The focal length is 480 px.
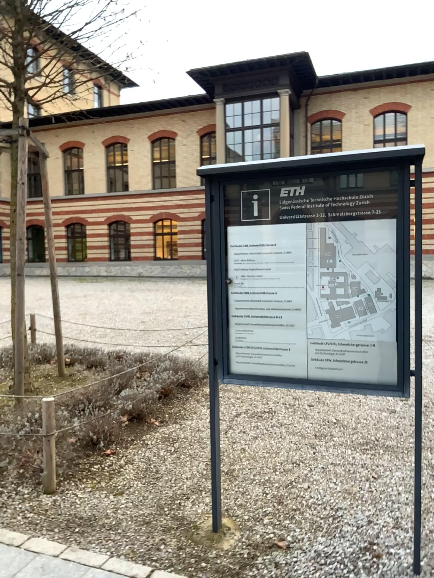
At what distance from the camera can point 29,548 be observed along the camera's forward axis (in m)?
2.43

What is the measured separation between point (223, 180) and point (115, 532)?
6.49 feet

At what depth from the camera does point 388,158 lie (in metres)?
2.18

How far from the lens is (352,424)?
4.12 m

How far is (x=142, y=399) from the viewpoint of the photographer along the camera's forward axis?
4391 mm

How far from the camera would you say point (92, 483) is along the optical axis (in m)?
3.10

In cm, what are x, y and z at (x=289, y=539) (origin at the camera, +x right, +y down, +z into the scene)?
(39, 136, 256)

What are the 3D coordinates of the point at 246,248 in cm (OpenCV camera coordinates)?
(16, -18, 253)

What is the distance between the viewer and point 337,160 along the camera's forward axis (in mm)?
2242

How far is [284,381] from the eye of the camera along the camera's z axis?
2461 millimetres

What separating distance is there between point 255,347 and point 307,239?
628mm

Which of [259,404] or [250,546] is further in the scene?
[259,404]

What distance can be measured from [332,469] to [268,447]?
0.52 m

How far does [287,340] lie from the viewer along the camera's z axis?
2.50m

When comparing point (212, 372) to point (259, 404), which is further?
point (259, 404)

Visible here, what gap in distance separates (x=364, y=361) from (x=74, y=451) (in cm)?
227

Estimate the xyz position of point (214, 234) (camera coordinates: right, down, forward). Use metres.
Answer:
(-0.01, -0.26, 2.59)

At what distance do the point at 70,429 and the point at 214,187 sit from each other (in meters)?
2.17

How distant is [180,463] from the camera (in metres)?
3.42

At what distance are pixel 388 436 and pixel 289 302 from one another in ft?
6.80
